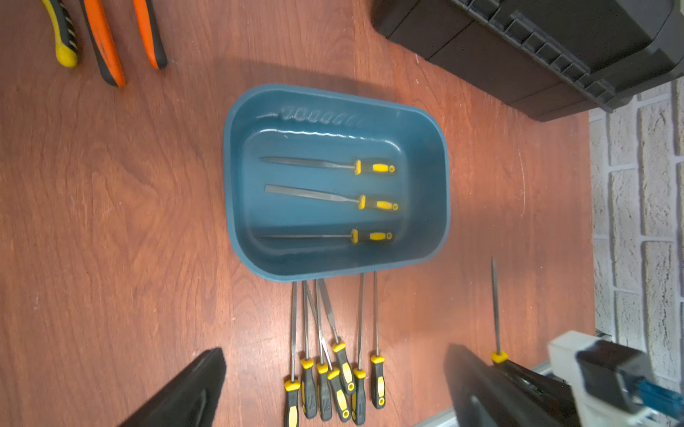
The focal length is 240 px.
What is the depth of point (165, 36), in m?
0.239
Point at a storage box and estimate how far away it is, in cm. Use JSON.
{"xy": [226, 177], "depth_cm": 19.8}
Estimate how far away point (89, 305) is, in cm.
21.5
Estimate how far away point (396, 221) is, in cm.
33.3
